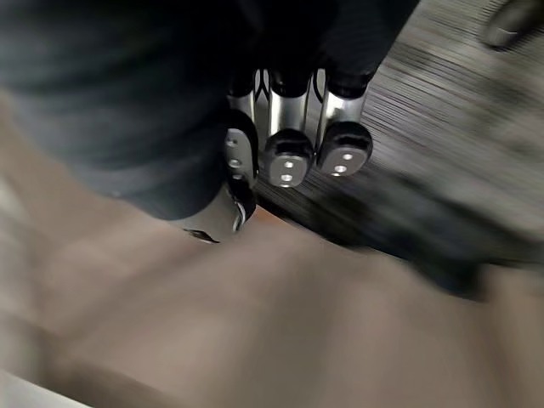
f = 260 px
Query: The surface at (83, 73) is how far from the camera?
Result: It's 40mm away.
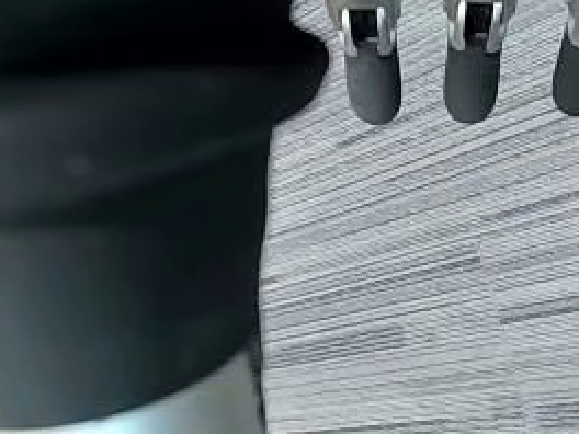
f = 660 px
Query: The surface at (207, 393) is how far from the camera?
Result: It's 71mm away.
